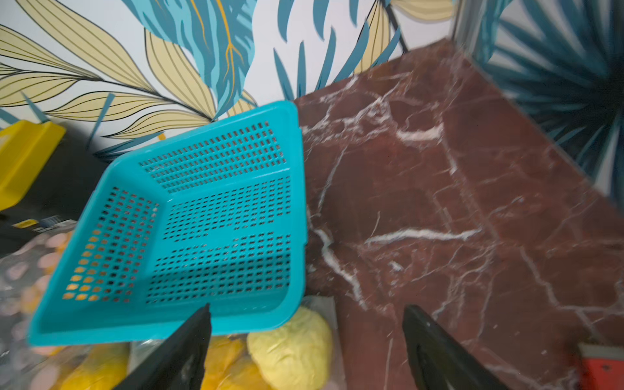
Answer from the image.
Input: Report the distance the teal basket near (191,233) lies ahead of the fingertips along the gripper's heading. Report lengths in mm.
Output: 253 mm
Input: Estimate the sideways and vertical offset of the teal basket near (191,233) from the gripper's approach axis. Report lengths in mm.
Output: left 206 mm; down 147 mm
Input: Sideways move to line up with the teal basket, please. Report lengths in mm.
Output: left 206 mm
